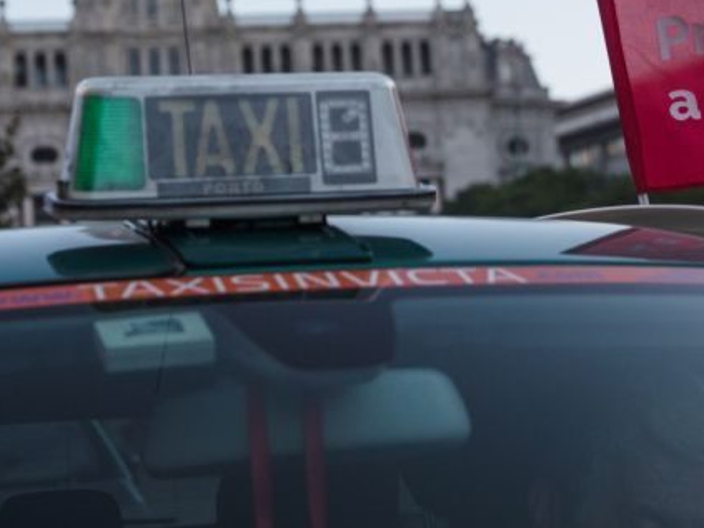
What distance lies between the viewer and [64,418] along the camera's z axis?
1.83 meters

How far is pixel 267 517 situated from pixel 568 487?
37 cm

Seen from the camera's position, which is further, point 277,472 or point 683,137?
point 683,137

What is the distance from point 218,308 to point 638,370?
1.75 feet

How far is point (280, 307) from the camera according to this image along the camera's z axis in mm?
1658

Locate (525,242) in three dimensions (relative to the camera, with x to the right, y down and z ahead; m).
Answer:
(0.18, -0.02, 1.90)

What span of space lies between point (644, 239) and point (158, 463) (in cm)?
62

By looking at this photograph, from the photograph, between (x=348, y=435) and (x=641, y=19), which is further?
(x=641, y=19)

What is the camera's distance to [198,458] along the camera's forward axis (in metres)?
1.69

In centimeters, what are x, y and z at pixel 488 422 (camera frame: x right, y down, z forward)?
(15, 18, 204)

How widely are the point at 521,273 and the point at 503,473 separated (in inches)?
15.0

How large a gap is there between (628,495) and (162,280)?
21.6 inches

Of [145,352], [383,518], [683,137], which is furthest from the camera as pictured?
[683,137]

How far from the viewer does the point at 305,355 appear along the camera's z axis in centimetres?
166

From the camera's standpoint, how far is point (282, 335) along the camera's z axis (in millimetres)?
1648

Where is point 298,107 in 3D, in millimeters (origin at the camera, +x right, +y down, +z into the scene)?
(-53, -156, 1768)

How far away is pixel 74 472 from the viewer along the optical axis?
208 cm

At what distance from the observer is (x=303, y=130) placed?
1.76 meters

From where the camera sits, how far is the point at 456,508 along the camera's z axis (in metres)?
2.08

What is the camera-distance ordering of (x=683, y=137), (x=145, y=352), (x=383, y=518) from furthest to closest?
1. (x=683, y=137)
2. (x=383, y=518)
3. (x=145, y=352)

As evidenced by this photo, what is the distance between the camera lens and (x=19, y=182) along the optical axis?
29.5 m

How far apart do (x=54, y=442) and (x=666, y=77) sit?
5.51 feet

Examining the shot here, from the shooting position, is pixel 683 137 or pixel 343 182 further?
pixel 683 137
